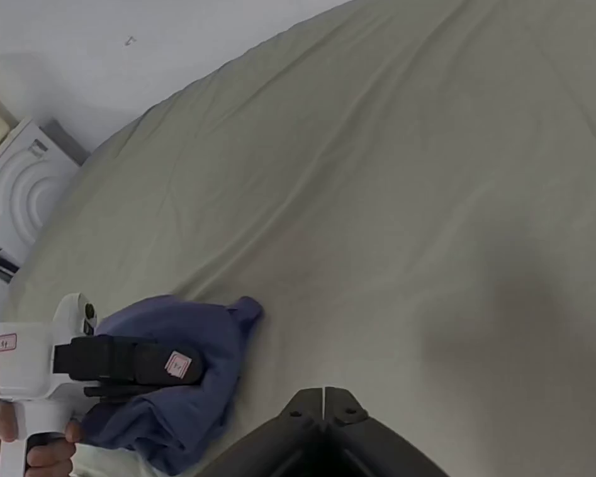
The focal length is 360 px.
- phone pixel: no phone visible
- pixel of the shirt: [196, 413]
